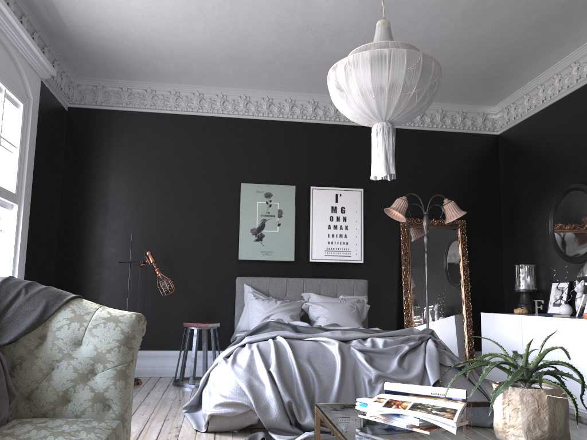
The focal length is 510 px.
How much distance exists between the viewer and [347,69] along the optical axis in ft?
10.8

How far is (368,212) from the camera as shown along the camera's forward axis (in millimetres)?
7222

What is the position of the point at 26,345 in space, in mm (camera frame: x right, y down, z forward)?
(-1358, 587, 2581)

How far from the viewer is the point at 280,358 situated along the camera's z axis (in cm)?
414

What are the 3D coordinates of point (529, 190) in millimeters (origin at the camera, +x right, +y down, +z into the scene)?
(3173, -534, 6836)

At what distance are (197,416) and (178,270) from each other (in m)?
2.73

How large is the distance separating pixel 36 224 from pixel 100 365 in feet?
12.6

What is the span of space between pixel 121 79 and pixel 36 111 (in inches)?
68.1

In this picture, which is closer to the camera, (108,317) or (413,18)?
(108,317)

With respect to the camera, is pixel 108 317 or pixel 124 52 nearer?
pixel 108 317

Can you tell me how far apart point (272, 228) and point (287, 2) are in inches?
117

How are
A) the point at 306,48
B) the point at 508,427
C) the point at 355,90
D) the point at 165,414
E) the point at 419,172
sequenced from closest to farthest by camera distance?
the point at 508,427, the point at 355,90, the point at 165,414, the point at 306,48, the point at 419,172

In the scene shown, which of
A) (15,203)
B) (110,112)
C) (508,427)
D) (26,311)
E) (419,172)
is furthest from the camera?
(419,172)

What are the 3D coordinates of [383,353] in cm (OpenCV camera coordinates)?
(76, 104, 428)

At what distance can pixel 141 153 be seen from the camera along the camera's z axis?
6877 mm

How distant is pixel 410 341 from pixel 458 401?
260 cm

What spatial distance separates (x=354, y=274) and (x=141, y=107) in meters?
3.71

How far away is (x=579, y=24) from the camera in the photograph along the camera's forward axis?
208 inches

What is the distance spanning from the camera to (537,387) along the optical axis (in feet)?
6.02

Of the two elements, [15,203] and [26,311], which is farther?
[15,203]

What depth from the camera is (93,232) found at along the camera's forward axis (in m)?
6.66

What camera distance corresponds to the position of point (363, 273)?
7.10 m

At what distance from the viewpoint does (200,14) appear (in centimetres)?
522
